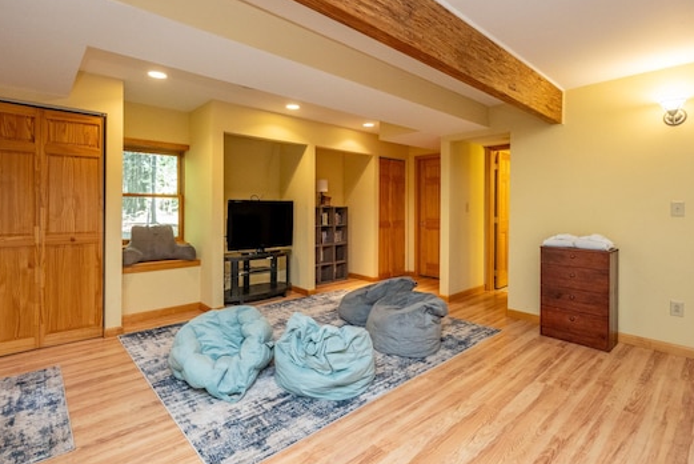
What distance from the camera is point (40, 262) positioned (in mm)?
3091

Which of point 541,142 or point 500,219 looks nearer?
point 541,142

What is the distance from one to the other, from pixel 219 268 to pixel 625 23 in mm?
4278

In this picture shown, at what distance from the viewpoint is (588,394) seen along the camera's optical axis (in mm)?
2725

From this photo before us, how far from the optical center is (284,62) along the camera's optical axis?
95.7 inches

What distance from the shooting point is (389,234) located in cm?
670

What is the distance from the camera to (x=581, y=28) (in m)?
2.57

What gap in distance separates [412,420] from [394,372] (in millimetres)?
633

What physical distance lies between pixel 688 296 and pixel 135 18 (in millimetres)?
4730

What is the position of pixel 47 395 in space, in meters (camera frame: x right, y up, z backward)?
(-2.07, -1.12, -2.41)

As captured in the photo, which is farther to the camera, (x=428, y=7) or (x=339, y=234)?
(x=339, y=234)

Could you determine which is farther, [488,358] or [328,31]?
[488,358]

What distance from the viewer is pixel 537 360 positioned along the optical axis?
3267mm

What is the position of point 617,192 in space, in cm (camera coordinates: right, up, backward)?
(263, 40, -373)

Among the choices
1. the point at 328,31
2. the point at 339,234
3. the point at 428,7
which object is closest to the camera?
the point at 428,7

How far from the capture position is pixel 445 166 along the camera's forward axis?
5.07 metres

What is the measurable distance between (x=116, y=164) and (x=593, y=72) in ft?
15.2

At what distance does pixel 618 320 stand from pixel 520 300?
0.92m

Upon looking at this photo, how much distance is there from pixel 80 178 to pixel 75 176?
0.04m

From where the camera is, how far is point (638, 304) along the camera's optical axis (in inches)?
145

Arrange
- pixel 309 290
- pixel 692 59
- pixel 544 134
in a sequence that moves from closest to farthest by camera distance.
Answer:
pixel 692 59
pixel 544 134
pixel 309 290

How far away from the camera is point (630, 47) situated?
292cm

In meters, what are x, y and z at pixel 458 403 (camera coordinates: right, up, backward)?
(0.73, -1.14, -2.53)
